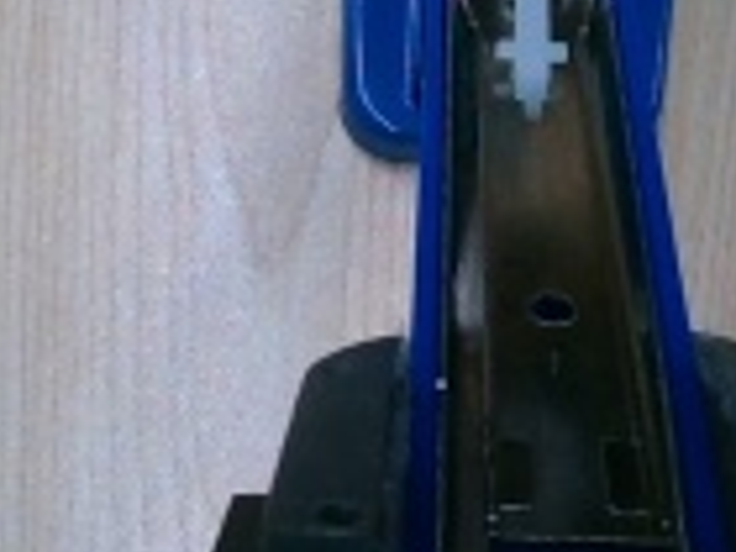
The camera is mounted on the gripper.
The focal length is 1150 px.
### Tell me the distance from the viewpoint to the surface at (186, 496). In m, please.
Maybe 0.175 m.

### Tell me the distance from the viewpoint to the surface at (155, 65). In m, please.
Maybe 0.185 m.

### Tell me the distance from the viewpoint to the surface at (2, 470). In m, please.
Maybe 0.177 m.

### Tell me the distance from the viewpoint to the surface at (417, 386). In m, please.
Maybe 0.092 m.

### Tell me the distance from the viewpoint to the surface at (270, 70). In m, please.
Maybe 0.185 m.

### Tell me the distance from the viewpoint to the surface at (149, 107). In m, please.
Maybe 0.184 m.

